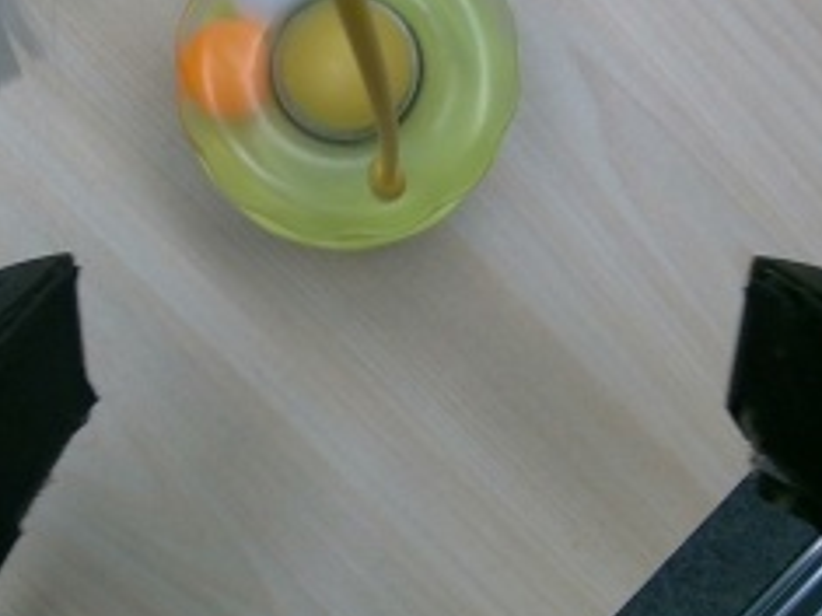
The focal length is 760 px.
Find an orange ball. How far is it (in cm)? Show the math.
Position in the image: (222, 57)
Edges: (223, 19), (223, 117)
Size in pixels = 117 − 19 = 98 px
True size ≈ 2.4 cm
Depth = focal length × true size ÷ size in pixels = 760 × 2.4 ÷ 98 = 18.6 cm
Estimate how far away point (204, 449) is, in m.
0.241
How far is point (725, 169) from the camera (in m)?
0.256
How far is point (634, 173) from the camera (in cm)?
25.2
